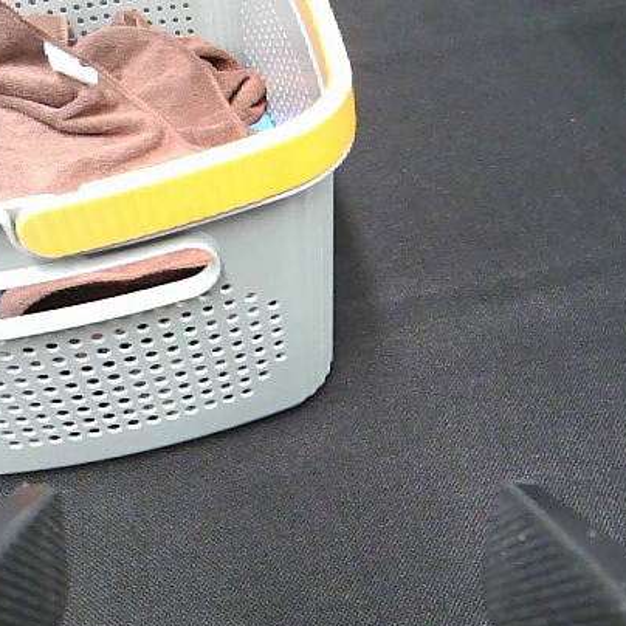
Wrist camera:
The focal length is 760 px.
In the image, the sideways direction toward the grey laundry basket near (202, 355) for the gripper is left.
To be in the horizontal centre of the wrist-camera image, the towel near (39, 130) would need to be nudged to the right.
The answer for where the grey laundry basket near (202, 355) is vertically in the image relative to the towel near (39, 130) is down.
